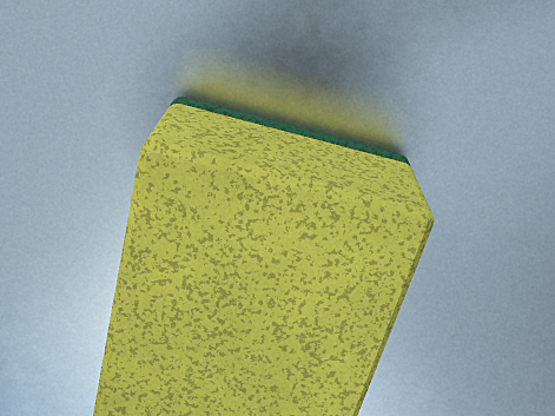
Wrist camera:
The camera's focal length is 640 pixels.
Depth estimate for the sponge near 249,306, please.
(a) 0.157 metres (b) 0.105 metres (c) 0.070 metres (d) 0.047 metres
(a)
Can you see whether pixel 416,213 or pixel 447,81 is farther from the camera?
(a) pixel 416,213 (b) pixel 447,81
(b)
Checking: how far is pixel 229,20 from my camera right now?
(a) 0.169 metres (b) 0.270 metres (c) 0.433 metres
(a)
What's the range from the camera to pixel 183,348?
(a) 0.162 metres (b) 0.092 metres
(a)
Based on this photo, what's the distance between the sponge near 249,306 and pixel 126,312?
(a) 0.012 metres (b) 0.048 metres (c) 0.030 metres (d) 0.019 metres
(c)
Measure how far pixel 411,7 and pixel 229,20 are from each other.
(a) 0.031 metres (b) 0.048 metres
(b)
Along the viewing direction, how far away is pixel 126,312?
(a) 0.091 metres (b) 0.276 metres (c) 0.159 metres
(c)
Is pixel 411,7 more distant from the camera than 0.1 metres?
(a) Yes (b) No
(a)
